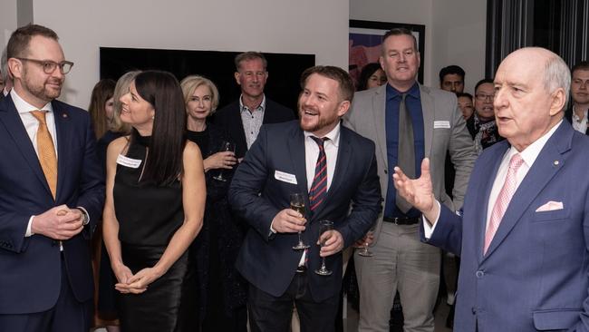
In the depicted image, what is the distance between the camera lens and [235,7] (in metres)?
5.61

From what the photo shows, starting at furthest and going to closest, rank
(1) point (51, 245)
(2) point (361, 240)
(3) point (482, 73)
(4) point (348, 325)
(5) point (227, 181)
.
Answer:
1. (3) point (482, 73)
2. (4) point (348, 325)
3. (5) point (227, 181)
4. (2) point (361, 240)
5. (1) point (51, 245)

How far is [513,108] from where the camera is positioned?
2053mm

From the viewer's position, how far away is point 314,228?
9.85ft

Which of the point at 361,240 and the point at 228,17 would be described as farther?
the point at 228,17

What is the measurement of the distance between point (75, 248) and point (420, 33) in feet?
20.3

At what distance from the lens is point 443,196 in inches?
140

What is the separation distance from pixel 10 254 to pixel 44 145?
1.63 feet

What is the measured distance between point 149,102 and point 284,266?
3.36 feet

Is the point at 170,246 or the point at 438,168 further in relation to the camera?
the point at 438,168

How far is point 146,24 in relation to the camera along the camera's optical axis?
5.27 meters

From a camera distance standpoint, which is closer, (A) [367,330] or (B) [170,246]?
(B) [170,246]

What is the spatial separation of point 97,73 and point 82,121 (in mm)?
2372

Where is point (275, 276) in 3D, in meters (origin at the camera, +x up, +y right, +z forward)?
(-0.54, -0.09, 2.97)

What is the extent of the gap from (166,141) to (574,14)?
5.15 metres

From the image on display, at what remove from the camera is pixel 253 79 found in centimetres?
460

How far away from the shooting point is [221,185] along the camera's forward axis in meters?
3.90

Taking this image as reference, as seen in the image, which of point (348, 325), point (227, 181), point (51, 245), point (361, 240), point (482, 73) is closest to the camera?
point (51, 245)

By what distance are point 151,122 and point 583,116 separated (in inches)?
146

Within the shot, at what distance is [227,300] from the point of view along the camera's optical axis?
4051 mm

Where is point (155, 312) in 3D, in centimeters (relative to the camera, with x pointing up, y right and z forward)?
(-70, -67, 290)

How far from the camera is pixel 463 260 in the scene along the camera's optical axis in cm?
225

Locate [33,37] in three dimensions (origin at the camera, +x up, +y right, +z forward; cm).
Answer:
(57, -117, 271)
